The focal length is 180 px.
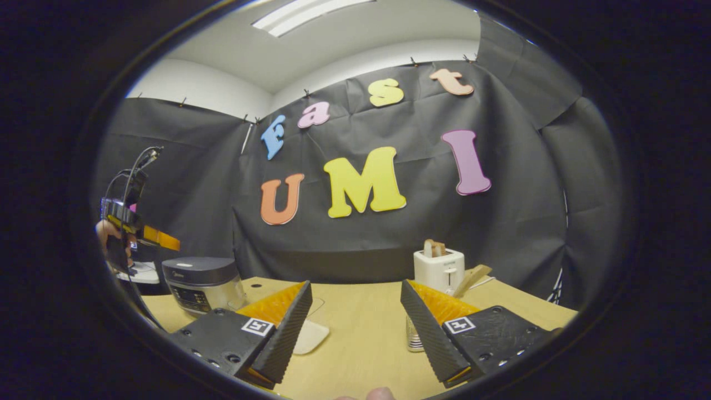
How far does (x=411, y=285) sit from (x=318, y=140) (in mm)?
995

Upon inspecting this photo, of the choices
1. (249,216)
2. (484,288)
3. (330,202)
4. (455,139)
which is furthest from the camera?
(249,216)

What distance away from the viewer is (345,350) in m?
0.276

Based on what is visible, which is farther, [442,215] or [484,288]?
[442,215]

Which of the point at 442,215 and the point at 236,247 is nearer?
the point at 442,215

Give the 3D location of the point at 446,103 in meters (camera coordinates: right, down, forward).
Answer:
(0.470, -0.641, 0.659)

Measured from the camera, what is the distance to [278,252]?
0.921 m

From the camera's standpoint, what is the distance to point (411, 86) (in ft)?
2.503

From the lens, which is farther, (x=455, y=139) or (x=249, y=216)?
(x=249, y=216)

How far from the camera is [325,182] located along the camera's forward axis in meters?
0.872

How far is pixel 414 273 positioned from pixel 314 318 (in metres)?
0.449

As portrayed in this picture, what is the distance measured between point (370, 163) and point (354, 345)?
761 mm

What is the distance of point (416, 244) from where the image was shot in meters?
0.681

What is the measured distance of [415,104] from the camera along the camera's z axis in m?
0.741

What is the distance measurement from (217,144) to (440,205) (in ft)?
4.626

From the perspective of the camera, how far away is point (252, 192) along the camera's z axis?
3.402ft

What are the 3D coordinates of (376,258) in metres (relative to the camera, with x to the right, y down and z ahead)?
(0.101, 0.200, 0.739)

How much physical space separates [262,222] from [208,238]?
40.8cm

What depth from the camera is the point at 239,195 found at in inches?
41.02

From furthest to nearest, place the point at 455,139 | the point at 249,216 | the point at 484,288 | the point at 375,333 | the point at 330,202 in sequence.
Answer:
the point at 249,216 → the point at 330,202 → the point at 455,139 → the point at 484,288 → the point at 375,333

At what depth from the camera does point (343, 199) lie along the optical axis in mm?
820

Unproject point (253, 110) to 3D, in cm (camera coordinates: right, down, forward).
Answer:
(-119.9, -145.1, 161.6)

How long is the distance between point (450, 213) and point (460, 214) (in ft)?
0.133
